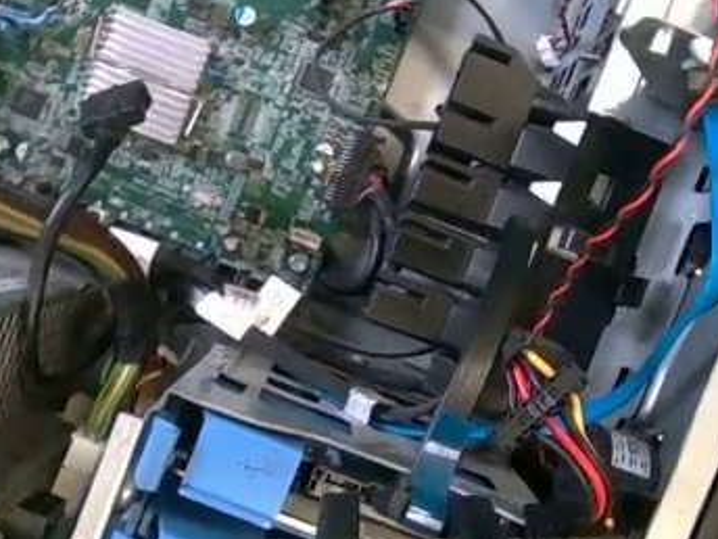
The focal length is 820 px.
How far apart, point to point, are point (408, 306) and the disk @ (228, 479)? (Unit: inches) 3.6 in
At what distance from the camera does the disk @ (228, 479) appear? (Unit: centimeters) 20.8 cm
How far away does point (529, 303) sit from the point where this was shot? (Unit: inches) 10.2 in
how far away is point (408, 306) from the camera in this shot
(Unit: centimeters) 27.2 cm
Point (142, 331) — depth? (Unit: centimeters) 27.7 cm
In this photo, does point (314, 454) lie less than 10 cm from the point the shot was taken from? nope
